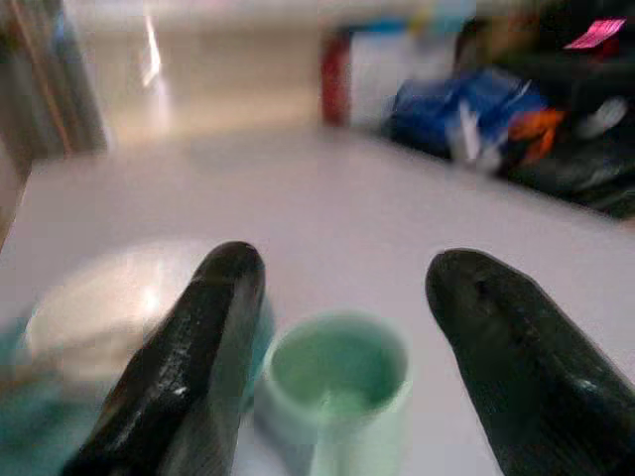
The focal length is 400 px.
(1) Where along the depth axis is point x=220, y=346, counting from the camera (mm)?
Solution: The depth is 62 mm.
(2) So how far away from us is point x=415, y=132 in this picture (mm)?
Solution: 831 mm.
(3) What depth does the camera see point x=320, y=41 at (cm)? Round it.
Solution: Maybe 98 cm.
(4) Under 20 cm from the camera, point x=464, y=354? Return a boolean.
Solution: True
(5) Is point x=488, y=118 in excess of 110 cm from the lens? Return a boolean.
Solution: False
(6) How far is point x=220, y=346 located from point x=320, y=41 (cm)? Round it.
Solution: roughly 103 cm
